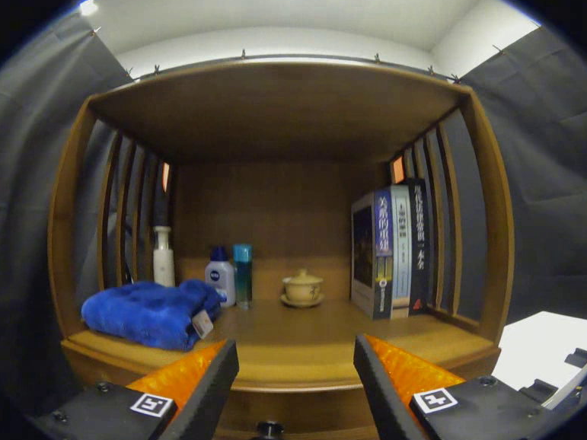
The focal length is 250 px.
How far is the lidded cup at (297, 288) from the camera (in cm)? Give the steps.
Physical size ~ 7.7 cm
Endpoints: (282, 288), (321, 288)
Apparent size = 321 - 282 = 39 px
Distance from the camera = focal length * physical size / apparent size = 250 * 7.7 / 39 = 49.4 cm
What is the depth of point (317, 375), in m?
0.218
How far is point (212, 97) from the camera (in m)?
0.283
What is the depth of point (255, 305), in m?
0.505
